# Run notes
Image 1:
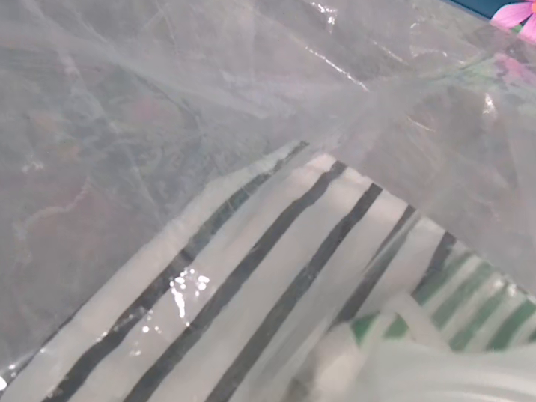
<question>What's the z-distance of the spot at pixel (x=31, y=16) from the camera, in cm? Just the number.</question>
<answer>25.3</answer>
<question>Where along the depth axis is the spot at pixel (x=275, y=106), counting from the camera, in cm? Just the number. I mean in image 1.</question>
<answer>26.1</answer>
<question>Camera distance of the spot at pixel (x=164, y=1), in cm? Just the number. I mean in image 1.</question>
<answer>28.2</answer>
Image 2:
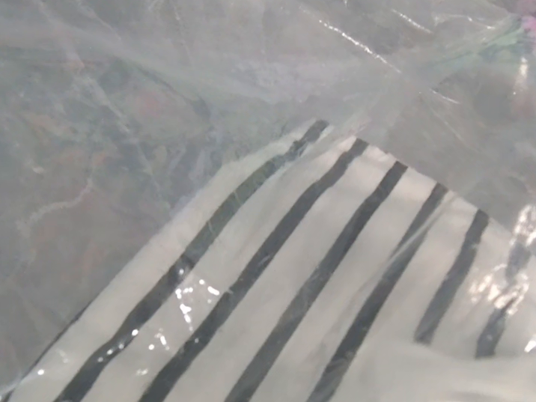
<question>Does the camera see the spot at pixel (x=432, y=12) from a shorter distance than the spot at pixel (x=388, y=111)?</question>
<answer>No</answer>
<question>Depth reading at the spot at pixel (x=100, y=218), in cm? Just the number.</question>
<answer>19.2</answer>
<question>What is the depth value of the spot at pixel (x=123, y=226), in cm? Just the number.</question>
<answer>19.2</answer>
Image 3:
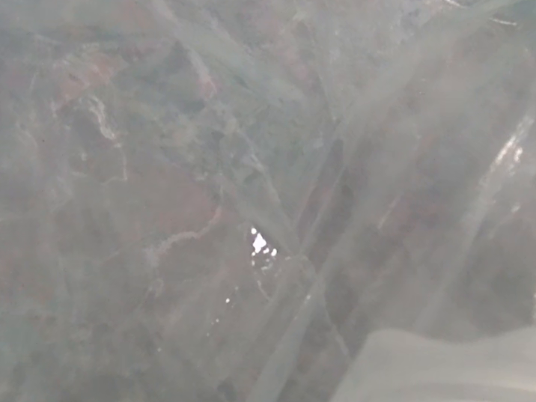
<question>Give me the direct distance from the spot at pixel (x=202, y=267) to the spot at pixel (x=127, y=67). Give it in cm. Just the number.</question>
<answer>9.7</answer>
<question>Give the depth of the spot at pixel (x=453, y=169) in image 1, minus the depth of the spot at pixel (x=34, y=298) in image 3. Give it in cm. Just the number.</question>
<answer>10.1</answer>
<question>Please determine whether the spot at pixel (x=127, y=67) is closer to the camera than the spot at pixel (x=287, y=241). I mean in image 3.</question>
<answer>No</answer>
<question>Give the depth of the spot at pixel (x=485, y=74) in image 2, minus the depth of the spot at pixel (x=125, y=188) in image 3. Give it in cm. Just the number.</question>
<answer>9.1</answer>
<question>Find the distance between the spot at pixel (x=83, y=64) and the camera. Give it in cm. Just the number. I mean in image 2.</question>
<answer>23.0</answer>
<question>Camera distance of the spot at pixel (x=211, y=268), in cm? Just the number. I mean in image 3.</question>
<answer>18.2</answer>
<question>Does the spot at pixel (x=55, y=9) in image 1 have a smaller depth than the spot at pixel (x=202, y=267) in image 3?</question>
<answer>No</answer>
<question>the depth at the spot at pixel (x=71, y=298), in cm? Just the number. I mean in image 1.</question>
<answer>18.4</answer>
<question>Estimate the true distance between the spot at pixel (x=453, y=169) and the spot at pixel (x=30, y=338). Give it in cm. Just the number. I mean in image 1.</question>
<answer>21.7</answer>
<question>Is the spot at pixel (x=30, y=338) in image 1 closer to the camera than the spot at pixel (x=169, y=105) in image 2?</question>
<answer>Yes</answer>
